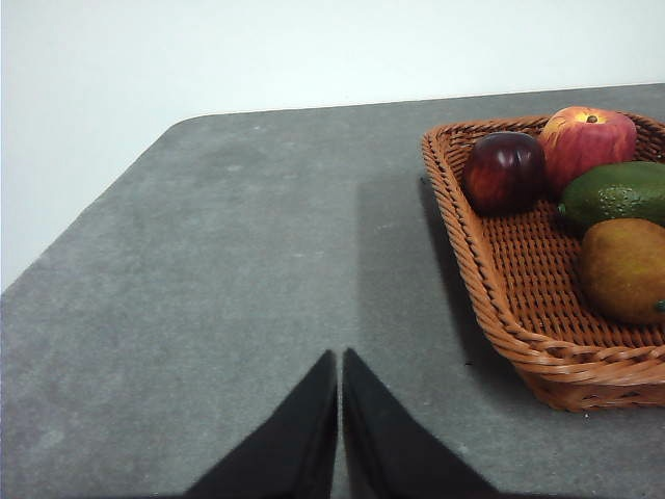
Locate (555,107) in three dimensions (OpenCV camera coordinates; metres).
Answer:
(0.286, -0.190, 0.633)

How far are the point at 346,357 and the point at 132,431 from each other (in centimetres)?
18.6

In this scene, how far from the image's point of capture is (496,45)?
66.5 cm

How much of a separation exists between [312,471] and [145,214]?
424 mm

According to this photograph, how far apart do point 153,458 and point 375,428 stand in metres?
0.194

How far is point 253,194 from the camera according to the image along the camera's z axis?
47.6 centimetres

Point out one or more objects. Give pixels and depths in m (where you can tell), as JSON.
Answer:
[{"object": "wicker basket", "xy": [488, 261]}, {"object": "yellowish fruit", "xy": [623, 270], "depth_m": 0.253}]

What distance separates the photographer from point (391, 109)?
2.249 feet

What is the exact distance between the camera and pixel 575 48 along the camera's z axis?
66.8 cm

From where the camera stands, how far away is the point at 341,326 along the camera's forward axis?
0.304 m

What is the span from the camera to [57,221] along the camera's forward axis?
80.4 cm

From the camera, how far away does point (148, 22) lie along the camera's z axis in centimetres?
64.7

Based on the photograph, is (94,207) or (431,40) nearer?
(94,207)

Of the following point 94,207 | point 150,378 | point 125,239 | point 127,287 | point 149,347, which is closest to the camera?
point 150,378

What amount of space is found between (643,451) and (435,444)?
0.647ft

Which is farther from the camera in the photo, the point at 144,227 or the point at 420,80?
the point at 420,80

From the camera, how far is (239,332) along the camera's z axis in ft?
1.007

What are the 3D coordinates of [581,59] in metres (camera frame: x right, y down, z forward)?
(0.344, -0.272, 0.678)
